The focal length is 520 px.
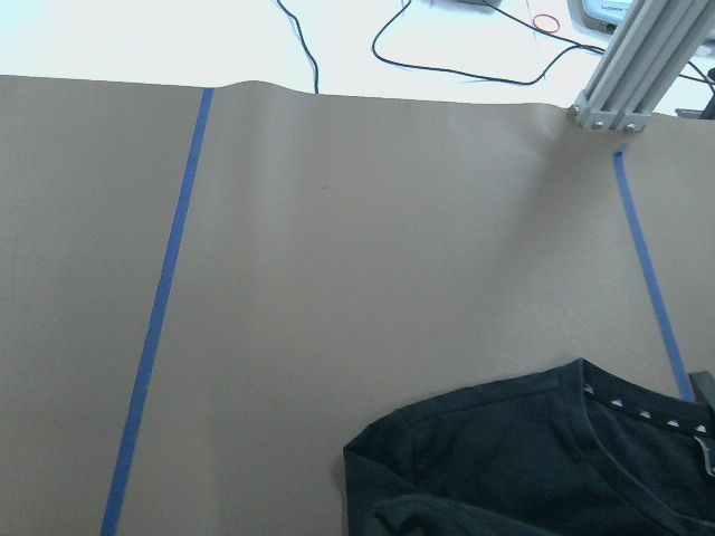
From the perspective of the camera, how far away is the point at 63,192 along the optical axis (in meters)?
0.447

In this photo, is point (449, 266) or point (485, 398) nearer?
point (485, 398)

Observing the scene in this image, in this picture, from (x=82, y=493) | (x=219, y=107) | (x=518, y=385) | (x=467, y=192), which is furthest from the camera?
(x=219, y=107)

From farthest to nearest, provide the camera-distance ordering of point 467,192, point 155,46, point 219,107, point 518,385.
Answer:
1. point 155,46
2. point 219,107
3. point 467,192
4. point 518,385

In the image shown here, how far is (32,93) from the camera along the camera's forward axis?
0.501m

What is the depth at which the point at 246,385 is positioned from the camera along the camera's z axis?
1.220 ft

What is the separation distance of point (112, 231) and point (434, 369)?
11.17 inches

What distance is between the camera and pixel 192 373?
14.74 inches

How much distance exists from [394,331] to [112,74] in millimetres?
525

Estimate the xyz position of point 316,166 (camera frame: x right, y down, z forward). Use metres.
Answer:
(-0.038, -0.095, 0.475)

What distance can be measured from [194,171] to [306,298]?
0.534 feet

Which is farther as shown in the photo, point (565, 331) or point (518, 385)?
point (565, 331)

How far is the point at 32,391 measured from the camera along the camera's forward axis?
362 mm

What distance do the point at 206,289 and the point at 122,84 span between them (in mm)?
252

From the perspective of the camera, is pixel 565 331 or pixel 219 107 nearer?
pixel 565 331

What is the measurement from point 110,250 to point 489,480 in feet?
1.105

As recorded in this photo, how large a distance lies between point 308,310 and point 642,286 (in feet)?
0.910

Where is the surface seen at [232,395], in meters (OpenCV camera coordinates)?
(-0.089, 0.088, 0.368)

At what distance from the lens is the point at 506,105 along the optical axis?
0.524 meters

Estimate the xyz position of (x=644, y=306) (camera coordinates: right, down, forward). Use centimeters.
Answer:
(23.3, 2.9, 42.4)

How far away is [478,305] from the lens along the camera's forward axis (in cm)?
41.5

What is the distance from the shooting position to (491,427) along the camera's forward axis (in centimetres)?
36.6

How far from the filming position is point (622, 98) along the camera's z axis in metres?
0.479
